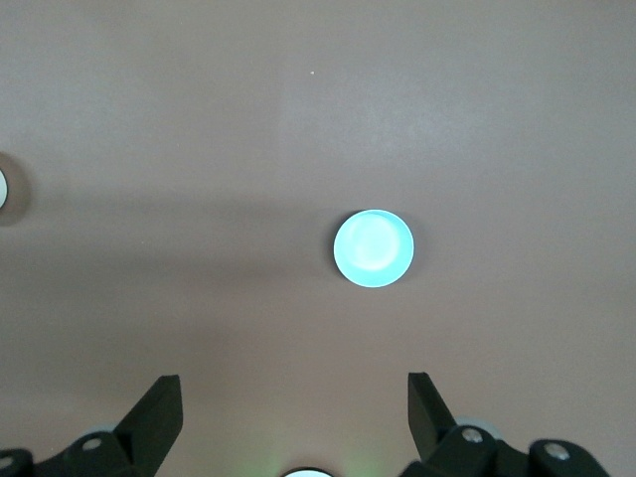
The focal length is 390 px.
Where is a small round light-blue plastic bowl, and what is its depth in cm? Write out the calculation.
Position in the image: (374, 248)
Opposite edges: (333, 248), (413, 248)
Apparent size = 413 - 333 = 80 px
True size ≈ 12.3 cm
Depth = focal length × true size / apparent size = 390 × 12.3 / 80 = 60.0 cm
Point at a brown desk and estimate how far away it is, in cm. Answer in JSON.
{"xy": [199, 129], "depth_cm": 57.7}
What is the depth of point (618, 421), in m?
0.671
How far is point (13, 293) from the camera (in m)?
0.636
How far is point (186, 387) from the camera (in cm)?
66.7
